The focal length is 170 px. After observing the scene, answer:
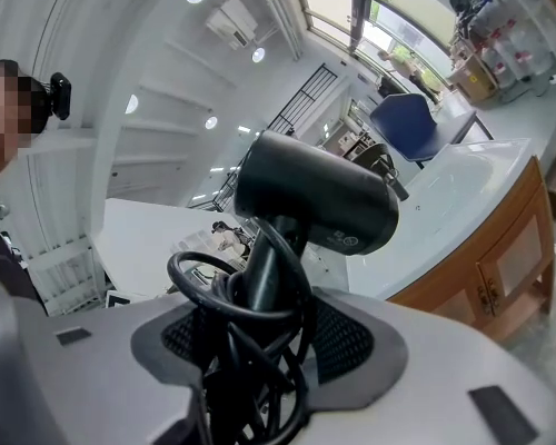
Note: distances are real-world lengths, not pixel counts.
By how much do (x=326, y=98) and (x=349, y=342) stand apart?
673.1 centimetres

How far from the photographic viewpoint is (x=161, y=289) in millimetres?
2262

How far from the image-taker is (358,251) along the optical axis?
0.425ft

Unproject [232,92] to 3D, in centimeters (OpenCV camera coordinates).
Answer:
(-167.3, -485.5, 513.2)

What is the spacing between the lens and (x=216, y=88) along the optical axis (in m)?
4.600

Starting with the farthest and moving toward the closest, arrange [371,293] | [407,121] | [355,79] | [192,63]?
1. [355,79]
2. [192,63]
3. [407,121]
4. [371,293]

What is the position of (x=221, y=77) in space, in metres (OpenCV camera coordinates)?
(-1.887, -4.908, 4.336)

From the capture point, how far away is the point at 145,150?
15.441ft

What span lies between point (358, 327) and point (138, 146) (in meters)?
6.958

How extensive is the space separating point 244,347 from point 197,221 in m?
4.818

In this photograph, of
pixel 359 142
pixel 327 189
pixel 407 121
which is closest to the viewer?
pixel 327 189

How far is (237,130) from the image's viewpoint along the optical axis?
6.526 m

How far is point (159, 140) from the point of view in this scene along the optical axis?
4.840 metres

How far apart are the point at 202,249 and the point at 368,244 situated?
4130mm

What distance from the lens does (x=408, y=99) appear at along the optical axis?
0.794 m

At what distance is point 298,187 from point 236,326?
0.309 feet

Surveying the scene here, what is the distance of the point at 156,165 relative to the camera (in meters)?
5.515

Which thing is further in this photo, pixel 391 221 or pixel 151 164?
pixel 151 164

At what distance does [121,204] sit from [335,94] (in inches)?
277.45

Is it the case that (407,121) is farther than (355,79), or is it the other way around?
(355,79)

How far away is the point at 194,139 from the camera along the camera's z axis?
5.870m

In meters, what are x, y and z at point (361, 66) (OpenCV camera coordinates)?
(2.454, -4.338, 3.330)

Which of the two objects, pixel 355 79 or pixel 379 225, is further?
pixel 355 79
